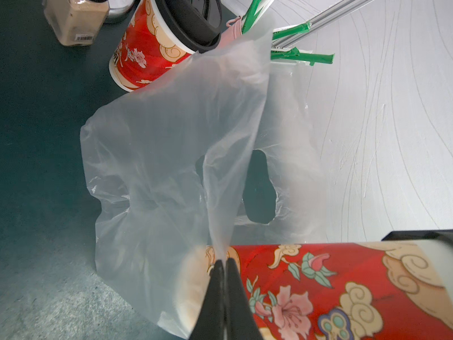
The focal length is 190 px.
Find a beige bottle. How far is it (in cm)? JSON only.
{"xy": [76, 18], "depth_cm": 21.2}
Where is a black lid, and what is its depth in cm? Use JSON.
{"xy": [191, 18], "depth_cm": 18.0}
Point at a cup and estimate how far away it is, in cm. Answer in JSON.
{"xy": [172, 29], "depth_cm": 18.4}
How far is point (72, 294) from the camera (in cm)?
23.1
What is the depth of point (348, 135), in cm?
60.8
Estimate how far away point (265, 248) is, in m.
0.14
